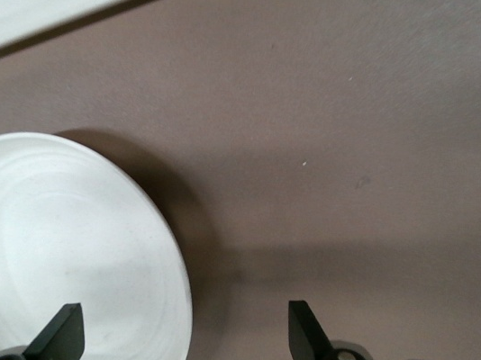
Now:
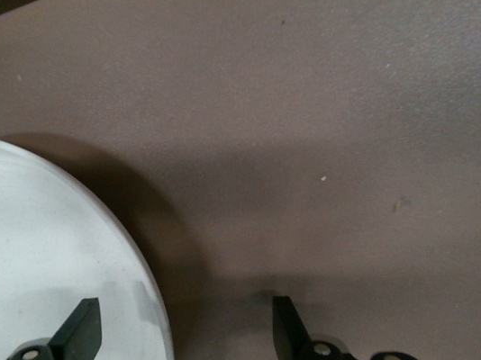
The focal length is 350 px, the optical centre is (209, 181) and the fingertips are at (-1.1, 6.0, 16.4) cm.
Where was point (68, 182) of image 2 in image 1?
[111, 171]
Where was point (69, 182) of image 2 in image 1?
[113, 171]
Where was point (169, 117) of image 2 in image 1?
[187, 118]
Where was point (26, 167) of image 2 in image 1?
[75, 158]
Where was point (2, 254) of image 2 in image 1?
[53, 228]
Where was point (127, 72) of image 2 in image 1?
[153, 83]
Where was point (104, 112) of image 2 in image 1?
[135, 113]
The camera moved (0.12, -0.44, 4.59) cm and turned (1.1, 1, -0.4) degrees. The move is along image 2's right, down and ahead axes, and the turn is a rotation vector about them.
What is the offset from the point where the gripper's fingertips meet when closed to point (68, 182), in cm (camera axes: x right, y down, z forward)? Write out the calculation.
Same point in image 1: (111, 171)
Lens distortion: small
With the camera's turn undone = (111, 171) rotated by (-1.1, -1, 0.4) degrees = (104, 177)
Parallax in x = 104 − 68 = 36 px
Pixels from centre = 104 − 209 = -105 px
Depth = (focal length × move right − pixels from centre × move ahead) ÷ parallax = (350 × 0.12 − (-105) × 4.59) ÷ 36 = (42 − (-481.95)) ÷ 36 = 523.95 ÷ 36 = 14.6 cm
Right of the camera = (x − centre x) × depth ÷ focal length = (68 − 209) × 14.6 ÷ 350 = -5.9 cm
Down from the camera = (y − centre y) × depth ÷ focal length = (182 − 181) × 14.6 ÷ 350 = 0.0 cm
Offset = (right, down, depth) − fingertips = (-5.9, 0.0, 14.6) − (-1.1, 6.0, 16.4) = (-4.8, -6.0, -1.8) cm
Is that point where the fingertips would close? no
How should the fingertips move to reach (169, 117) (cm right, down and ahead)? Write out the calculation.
Same point in image 1: (187, 118)
Lens distortion: small
With the camera's turn undone = (187, 118) rotated by (-1.1, -1, 0.4) degrees = (181, 125)
Parallax in x = 181 − 169 = 12 px
Pixels from centre = 181 − 209 = -28 px
Depth = (focal length × move right − pixels from centre × move ahead) ÷ parallax = (350 × 0.12 − (-28) × 4.59) ÷ 12 = (42 − (-128.52)) ÷ 12 = 170.52 ÷ 12 = 14.2 cm
Right of the camera = (x − centre x) × depth ÷ focal length = (169 − 209) × 14.2 ÷ 350 = -1.6 cm
Down from the camera = (y − centre y) × depth ÷ focal length = (117 − 181) × 14.2 ÷ 350 = -2.6 cm
Offset = (right, down, depth) − fingertips = (-1.6, -2.6, 14.2) − (-1.1, 6.0, 16.4) = (-0.5, -8.6, -2.2) cm
Is that point where the fingertips would close? no
